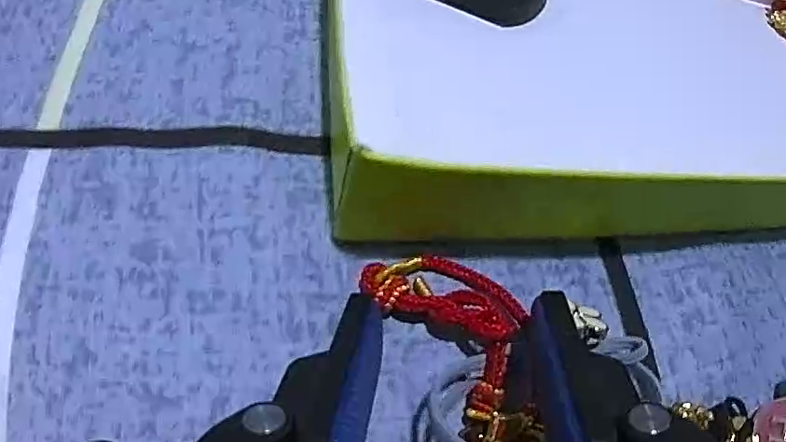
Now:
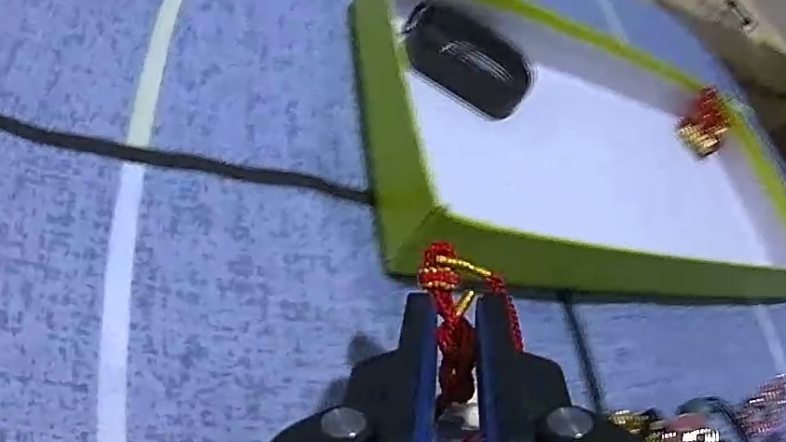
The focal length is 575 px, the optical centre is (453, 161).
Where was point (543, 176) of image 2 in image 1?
[578, 88]
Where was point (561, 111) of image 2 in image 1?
[603, 7]
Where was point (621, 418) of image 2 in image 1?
[687, 412]
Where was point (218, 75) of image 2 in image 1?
[148, 32]
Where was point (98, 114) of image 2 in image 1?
[12, 102]
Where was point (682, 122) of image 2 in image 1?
[770, 7]
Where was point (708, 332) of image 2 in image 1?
out of view
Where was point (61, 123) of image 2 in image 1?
out of view
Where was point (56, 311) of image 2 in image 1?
out of view
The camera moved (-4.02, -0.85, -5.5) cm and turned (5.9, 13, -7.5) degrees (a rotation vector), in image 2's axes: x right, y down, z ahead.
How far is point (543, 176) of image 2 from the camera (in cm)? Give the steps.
Match in image 1: (578, 88)
Lens distortion: small
Corrected for the turn = (578, 88) rotated by (-5.9, -13, 7.5) degrees = (450, 157)
Shift in x = 450 - 543 = -93 px
Pixels from centre = 450 - 453 = -3 px
Depth = (focal length * move right - pixels from centre * move ahead) / shift = (575 * (-4.02) - (-3) * (-5.5)) / (-93) = (-2311.5 - 16.5) / (-93) = -2328 / (-93) = 25.0 cm
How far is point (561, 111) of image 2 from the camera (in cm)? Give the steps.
Match in image 1: (603, 7)
Lens distortion: too large to triangulate
Depth by eye: about 30.2 cm
